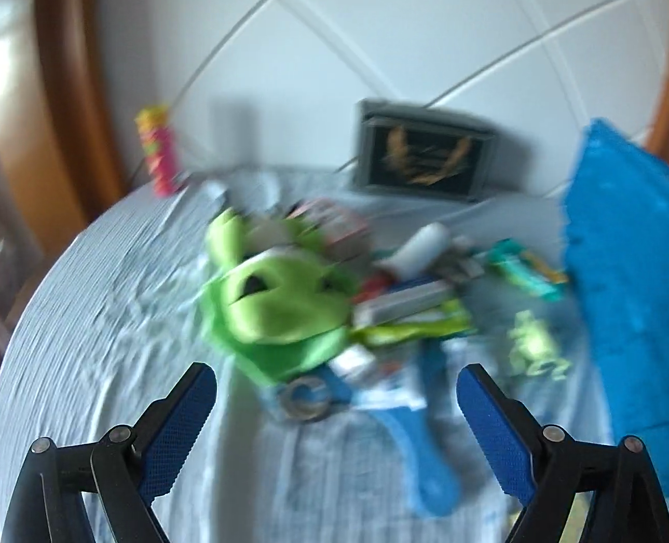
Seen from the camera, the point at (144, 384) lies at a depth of 33 cm.
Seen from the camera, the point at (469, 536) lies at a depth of 22 cm.
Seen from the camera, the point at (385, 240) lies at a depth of 50 cm.
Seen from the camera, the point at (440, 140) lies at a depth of 55 cm.
